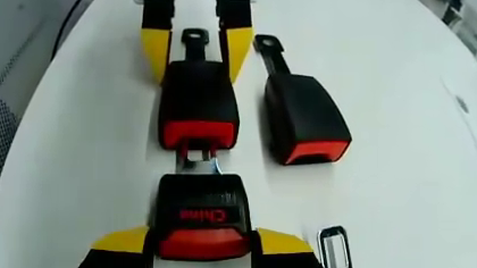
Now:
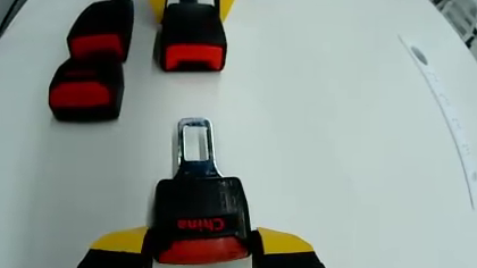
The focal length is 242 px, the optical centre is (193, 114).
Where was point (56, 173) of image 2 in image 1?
out of view
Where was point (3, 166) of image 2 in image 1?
out of view
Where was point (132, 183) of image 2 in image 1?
out of view
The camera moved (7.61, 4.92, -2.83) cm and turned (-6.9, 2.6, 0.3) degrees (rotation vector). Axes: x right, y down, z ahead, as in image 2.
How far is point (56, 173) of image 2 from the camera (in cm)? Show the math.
In image 1: out of view, so can't triangulate
Depth by eye ≈ 14.5 cm
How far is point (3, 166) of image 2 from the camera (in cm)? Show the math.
In image 1: out of view, so can't triangulate
Depth by eye ≈ 14.2 cm
